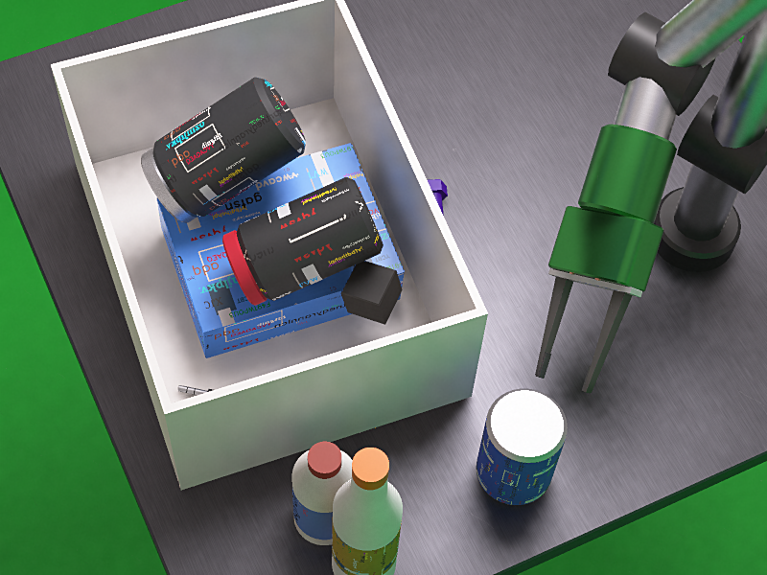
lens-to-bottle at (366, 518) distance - 1.24 m
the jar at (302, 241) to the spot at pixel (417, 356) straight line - 0.15 m
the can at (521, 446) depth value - 1.34 m
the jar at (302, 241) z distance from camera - 1.38 m
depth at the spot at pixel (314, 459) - 1.29 m
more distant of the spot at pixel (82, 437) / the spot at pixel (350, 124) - The spot at pixel (82, 437)
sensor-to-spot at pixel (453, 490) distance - 1.43 m
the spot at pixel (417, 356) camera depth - 1.36 m
